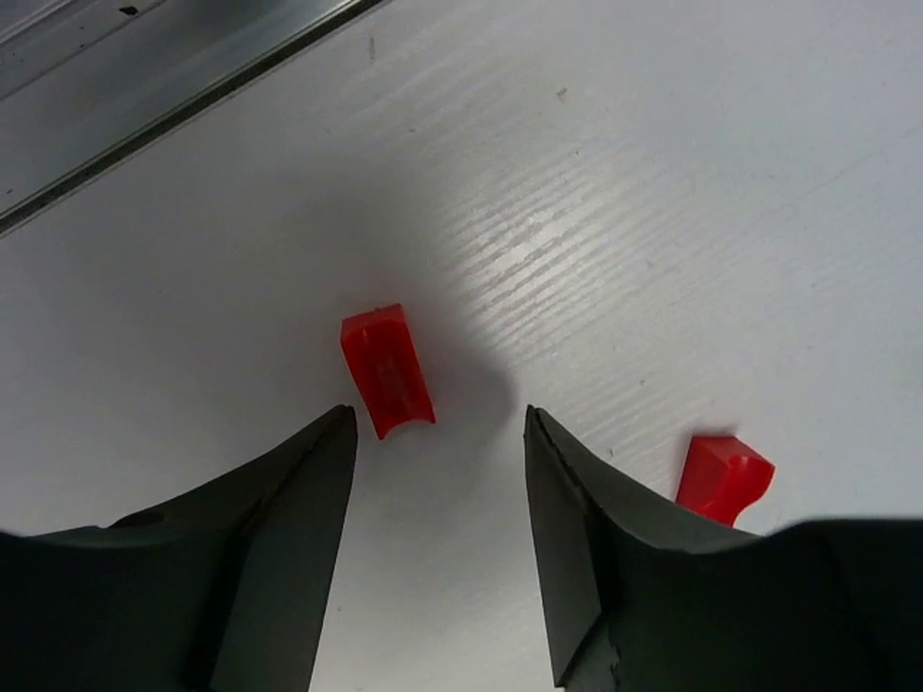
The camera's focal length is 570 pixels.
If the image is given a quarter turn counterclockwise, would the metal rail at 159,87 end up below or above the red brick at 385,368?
below
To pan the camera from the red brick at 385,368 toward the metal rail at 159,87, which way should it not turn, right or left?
right
